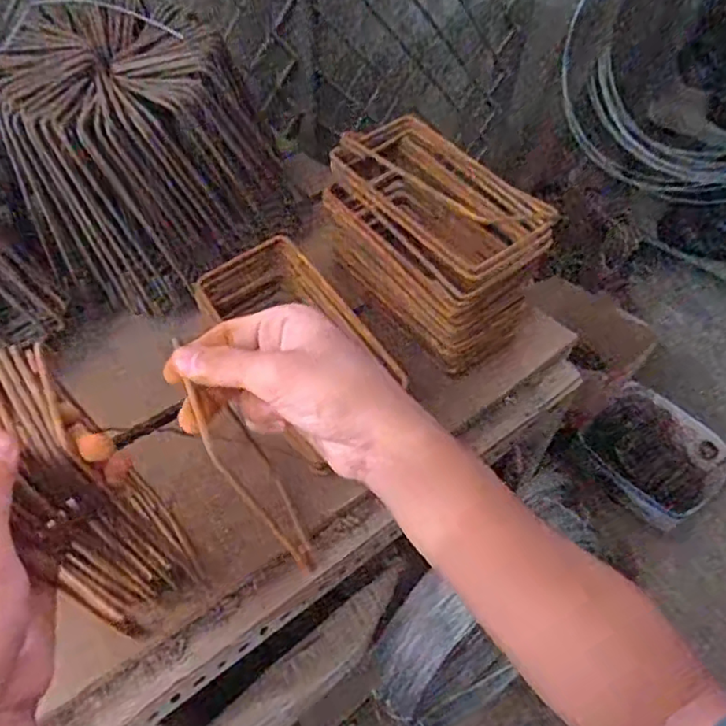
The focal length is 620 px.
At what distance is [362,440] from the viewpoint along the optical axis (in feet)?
1.033

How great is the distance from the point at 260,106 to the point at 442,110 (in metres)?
0.558

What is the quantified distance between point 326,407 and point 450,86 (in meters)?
1.326

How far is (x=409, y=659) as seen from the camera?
2.561 feet

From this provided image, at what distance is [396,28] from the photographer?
1255 mm

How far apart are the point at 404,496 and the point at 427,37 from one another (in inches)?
49.46

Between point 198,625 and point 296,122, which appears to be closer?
point 198,625

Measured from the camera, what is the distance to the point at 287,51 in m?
1.077

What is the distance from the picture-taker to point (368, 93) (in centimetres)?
131.2

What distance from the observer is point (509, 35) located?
1.468 m

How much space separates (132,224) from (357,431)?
38.8cm

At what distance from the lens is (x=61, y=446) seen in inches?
12.13

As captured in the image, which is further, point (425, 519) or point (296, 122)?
point (296, 122)

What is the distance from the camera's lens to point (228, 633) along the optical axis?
18.27 inches

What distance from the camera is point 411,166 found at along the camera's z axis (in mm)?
592

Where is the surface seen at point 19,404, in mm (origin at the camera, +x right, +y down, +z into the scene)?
(-182, 22, 325)

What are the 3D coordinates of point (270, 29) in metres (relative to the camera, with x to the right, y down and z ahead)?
(-0.154, -0.554, 1.024)

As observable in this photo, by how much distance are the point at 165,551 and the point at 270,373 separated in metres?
0.233

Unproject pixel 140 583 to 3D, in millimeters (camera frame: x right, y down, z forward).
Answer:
(-164, 162, 454)

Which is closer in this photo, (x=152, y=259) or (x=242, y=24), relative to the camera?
(x=152, y=259)

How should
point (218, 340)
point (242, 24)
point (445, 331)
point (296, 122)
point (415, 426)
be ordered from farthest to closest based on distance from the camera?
point (296, 122) → point (242, 24) → point (445, 331) → point (218, 340) → point (415, 426)

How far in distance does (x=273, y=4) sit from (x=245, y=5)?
62mm

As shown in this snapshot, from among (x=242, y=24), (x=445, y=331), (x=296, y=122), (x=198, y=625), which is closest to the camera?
(x=198, y=625)
